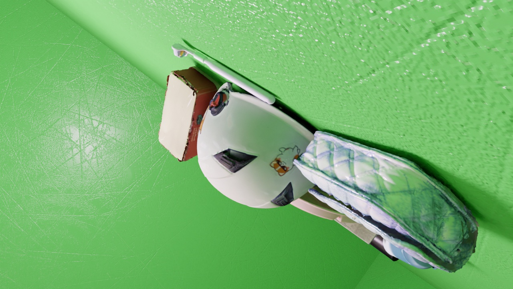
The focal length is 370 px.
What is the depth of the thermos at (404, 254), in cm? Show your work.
Edges: (382, 239), (432, 267)
Real span across the line of sight: about 11.7 cm
Span in the image = sqrt((432 - 382)^2 + (267 - 239)^2) = 57 px
Distance = focal length * real span / span in the image = 370 * 11.7 / 57 = 75.9 cm
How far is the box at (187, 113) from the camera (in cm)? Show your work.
Edges: (197, 69), (170, 152)
Real span across the line of sight: about 16.6 cm
Span in the image = sqrt((197 - 170)^2 + (152 - 69)^2) = 87 px
Distance = focal length * real span / span in the image = 370 * 16.6 / 87 = 70.6 cm
